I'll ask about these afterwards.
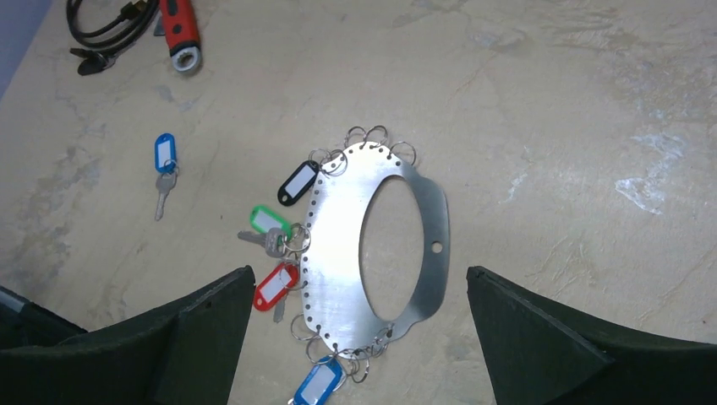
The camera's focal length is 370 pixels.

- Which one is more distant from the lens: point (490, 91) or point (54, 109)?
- Point (54, 109)
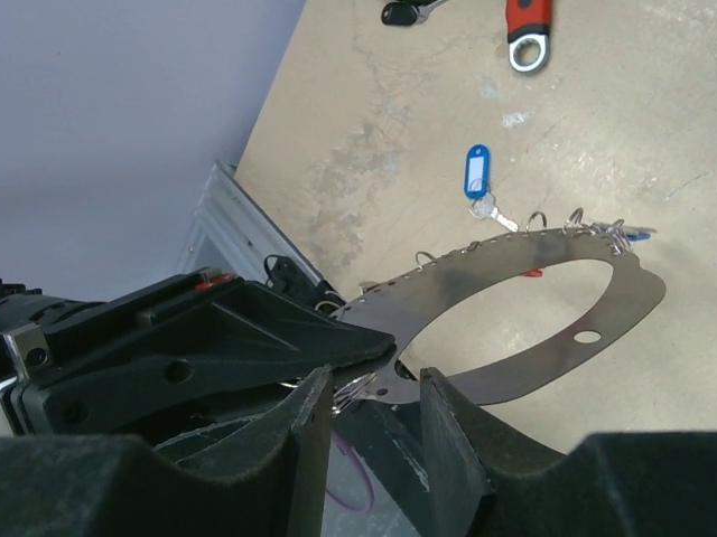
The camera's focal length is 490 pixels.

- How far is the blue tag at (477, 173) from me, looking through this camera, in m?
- 0.425 m
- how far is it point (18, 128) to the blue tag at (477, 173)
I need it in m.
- 0.466 m
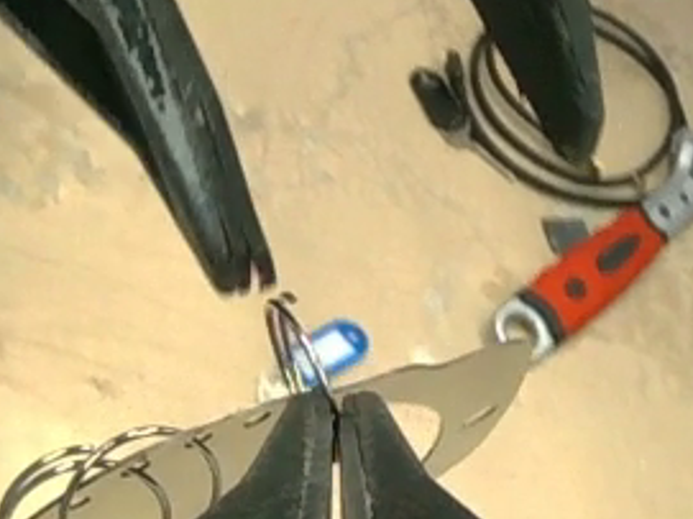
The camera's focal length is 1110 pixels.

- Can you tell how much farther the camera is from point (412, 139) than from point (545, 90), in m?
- 0.472 m
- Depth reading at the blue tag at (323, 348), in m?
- 0.533 m
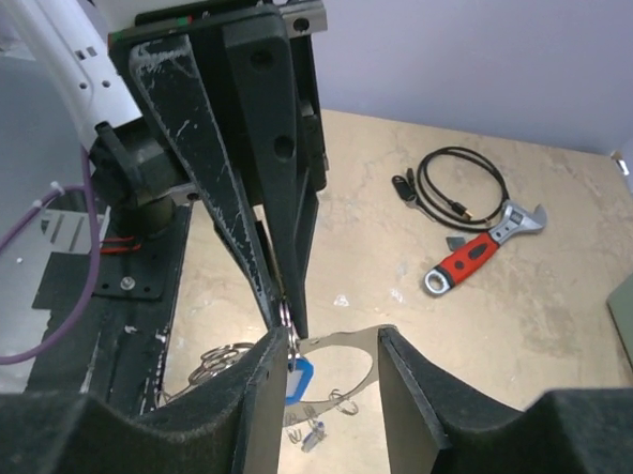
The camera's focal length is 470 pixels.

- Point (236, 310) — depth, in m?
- 0.504 m
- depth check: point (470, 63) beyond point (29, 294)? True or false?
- True
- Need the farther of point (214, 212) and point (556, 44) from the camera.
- Point (556, 44)
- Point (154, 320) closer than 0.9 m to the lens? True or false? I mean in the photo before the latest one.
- True
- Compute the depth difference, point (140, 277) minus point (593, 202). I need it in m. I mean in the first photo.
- 0.097 m
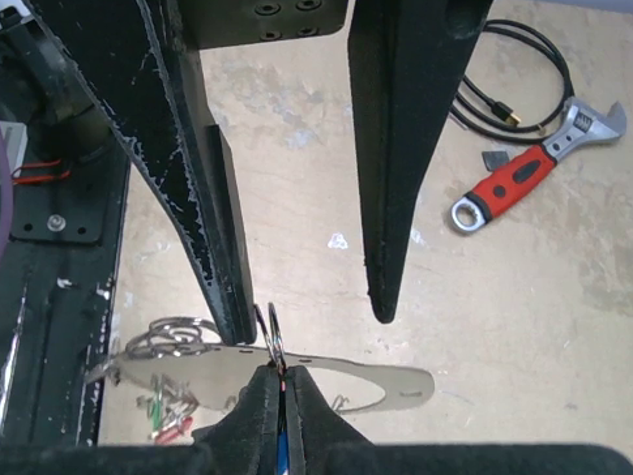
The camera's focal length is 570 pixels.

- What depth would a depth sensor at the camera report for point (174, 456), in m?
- 0.034 m
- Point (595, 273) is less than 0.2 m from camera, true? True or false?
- False
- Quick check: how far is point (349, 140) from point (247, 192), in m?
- 0.115 m
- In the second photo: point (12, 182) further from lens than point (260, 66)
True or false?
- False
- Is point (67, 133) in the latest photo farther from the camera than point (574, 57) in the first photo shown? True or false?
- True
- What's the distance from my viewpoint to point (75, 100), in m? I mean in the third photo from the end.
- 0.575 m
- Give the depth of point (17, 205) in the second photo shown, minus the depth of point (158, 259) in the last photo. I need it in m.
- 0.111 m
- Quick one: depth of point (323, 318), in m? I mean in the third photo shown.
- 0.547 m
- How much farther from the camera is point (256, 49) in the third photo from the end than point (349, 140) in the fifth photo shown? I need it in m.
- 0.089 m
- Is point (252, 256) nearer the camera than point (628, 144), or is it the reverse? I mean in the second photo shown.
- Point (628, 144)
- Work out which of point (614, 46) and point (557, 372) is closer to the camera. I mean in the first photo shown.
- Point (557, 372)
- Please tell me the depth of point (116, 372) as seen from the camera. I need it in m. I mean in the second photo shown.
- 0.166 m
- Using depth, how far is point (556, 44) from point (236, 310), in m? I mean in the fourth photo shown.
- 0.609 m
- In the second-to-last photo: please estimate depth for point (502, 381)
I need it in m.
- 0.513 m
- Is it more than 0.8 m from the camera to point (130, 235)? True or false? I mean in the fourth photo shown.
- False
